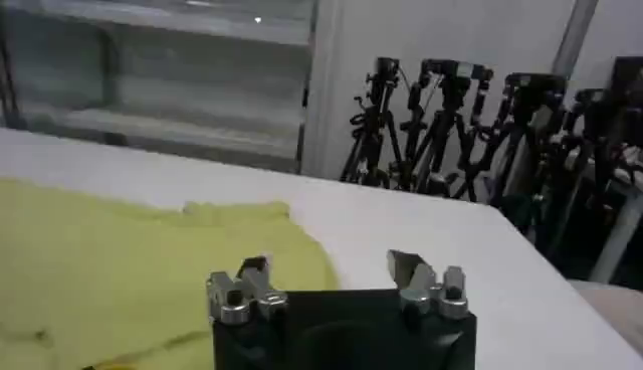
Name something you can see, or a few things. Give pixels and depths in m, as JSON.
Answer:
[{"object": "T-shirt", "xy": [131, 261], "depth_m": 0.364}]

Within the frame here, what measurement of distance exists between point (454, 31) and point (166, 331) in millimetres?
1620

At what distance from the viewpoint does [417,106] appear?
118.3 cm

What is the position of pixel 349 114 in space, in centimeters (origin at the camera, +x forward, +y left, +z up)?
(158.4, -11.2, 36.6)

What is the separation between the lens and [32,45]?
1.245m

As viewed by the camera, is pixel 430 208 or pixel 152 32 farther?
pixel 152 32

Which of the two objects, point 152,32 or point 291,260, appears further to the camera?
point 152,32

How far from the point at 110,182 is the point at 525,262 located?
2.168 ft

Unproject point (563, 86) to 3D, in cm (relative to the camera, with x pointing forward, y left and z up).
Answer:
(104.2, -75.3, 33.0)

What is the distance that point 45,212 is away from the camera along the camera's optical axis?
428mm

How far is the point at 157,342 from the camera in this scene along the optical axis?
27.2 centimetres

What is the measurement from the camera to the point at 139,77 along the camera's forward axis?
146.8 cm

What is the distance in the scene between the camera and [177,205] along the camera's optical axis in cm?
50.2

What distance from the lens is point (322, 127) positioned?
157.0 centimetres

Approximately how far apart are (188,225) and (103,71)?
4.458 ft

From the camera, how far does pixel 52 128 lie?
1.207m

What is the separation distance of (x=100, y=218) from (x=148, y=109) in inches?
49.42

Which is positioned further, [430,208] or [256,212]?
[430,208]
